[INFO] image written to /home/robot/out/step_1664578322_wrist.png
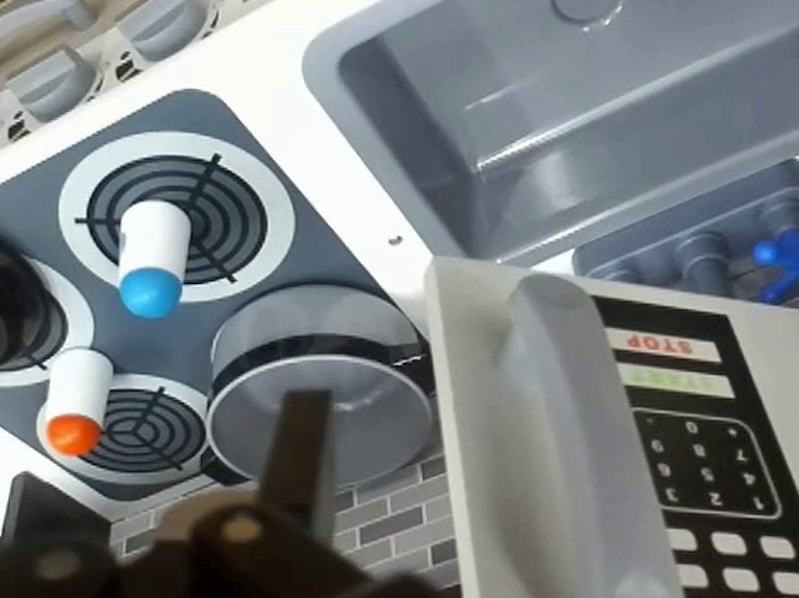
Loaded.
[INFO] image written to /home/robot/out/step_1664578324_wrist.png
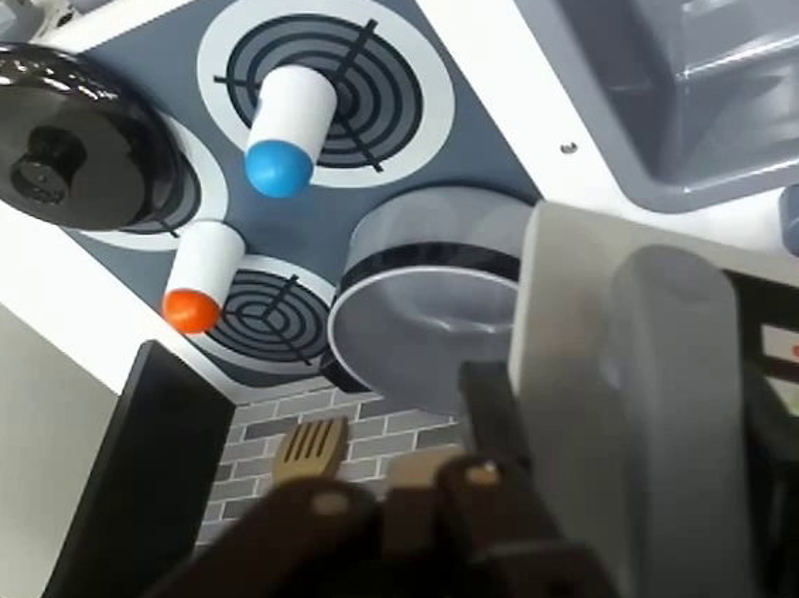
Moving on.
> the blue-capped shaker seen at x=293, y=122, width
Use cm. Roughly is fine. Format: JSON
{"value_cm": 3}
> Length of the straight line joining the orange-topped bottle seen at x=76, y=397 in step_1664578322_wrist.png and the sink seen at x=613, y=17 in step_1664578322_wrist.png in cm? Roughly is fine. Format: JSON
{"value_cm": 36}
